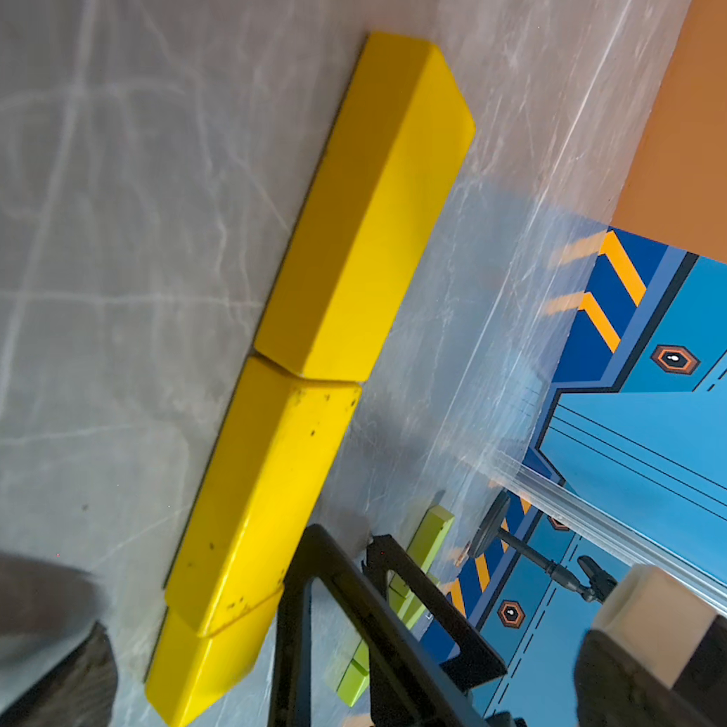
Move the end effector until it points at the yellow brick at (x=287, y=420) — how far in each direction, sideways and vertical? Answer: 1.3 cm to the left, 4.0 cm up.
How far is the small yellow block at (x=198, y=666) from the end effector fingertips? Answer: About 4.1 cm.
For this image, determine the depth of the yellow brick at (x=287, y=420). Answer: About 9.5 cm.
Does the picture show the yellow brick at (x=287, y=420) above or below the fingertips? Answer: Above.
